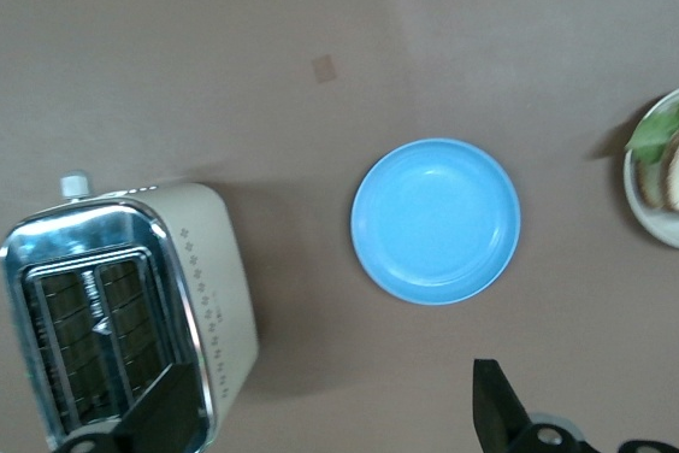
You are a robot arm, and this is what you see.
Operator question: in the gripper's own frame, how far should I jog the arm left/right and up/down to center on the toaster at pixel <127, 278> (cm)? Move 20.9 cm to the left and 3.8 cm down.
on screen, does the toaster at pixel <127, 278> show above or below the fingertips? In the picture, the toaster at pixel <127, 278> is above the fingertips.
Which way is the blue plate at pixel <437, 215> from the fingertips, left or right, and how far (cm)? Best guess: 9.5 cm to the right.
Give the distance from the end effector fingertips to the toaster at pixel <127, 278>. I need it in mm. I'd put it at 332 mm.
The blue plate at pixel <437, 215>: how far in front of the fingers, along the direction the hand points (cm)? Roughly 40.5 cm ahead of the tips.
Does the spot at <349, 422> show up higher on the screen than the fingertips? No.
